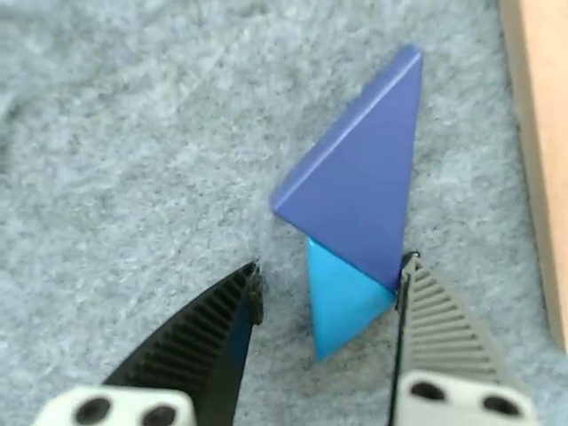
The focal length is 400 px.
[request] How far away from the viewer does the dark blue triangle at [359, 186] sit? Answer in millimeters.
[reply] 94mm
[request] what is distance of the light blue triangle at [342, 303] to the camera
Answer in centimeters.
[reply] 11.3cm
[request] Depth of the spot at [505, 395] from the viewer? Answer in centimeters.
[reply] 7.0cm
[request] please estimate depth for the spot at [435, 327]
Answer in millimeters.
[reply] 90mm
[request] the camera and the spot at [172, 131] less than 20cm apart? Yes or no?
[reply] yes
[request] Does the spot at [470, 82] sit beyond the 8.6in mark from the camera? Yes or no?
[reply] no
